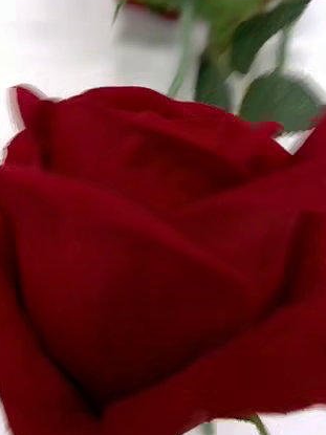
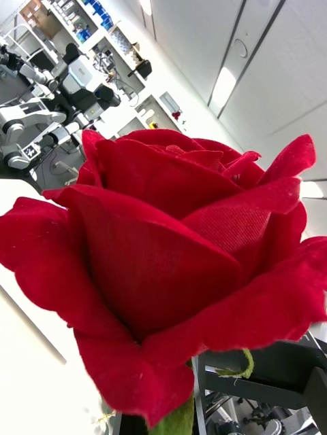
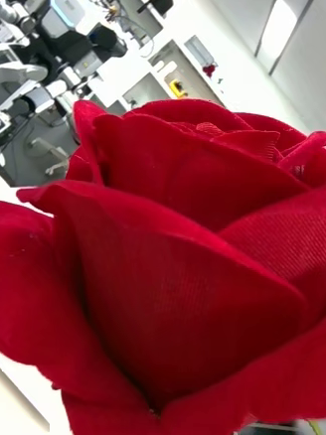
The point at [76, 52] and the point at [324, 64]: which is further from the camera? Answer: I think the point at [324, 64].
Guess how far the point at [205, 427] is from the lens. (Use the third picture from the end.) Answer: I'd estimate 24.7 centimetres.
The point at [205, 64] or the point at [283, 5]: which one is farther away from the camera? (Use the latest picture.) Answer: The point at [205, 64] is more distant.
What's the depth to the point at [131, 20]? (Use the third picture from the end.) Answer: Approximately 24.0 centimetres.
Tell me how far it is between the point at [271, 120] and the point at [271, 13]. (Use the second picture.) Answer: I get 145.6 centimetres.
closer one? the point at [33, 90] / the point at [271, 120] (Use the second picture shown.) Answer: Looks like the point at [271, 120].
